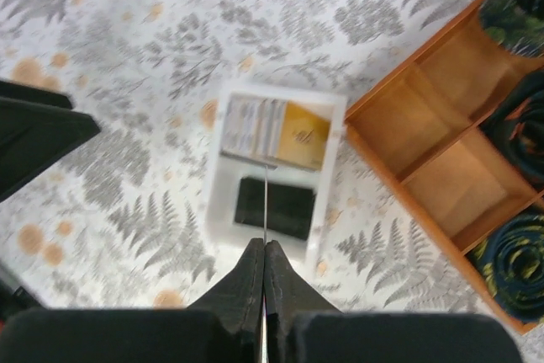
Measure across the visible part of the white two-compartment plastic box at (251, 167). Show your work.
True span ≈ 11.8 cm
Endpoints: (208, 159), (330, 182)
Span in pixels = √((330 − 208)² + (182 − 159)²) = 124 px
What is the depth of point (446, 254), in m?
0.380
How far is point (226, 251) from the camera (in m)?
0.429
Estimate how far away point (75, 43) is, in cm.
47.0
